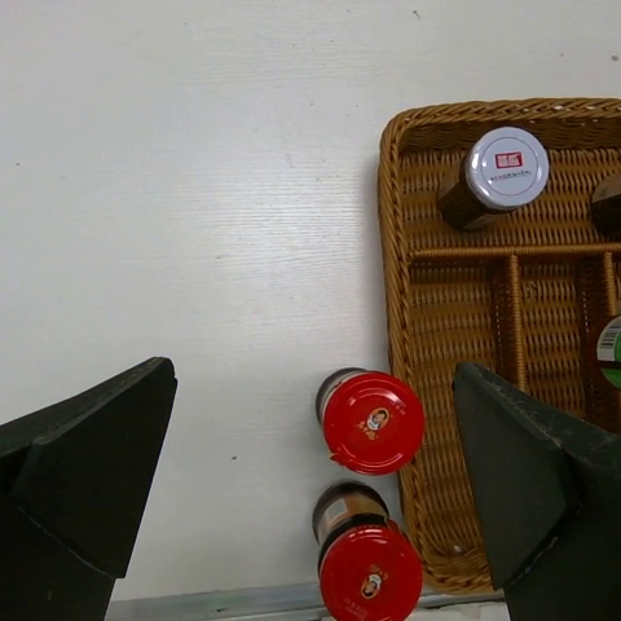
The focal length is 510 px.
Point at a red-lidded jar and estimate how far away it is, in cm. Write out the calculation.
Pixel: (369, 563)
Edge pixels: (320, 557), (411, 546)
Apparent size = sqrt((411 - 320)^2 + (557 - 546)^2) = 92 px
Actual size: about 5.9 cm
Distance = focal length * actual size / apparent size = 510 * 5.9 / 92 = 32.7 cm
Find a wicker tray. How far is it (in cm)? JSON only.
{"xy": [507, 296], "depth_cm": 43.4}
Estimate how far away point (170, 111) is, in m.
0.468
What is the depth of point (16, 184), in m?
0.452
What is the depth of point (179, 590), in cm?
43.8
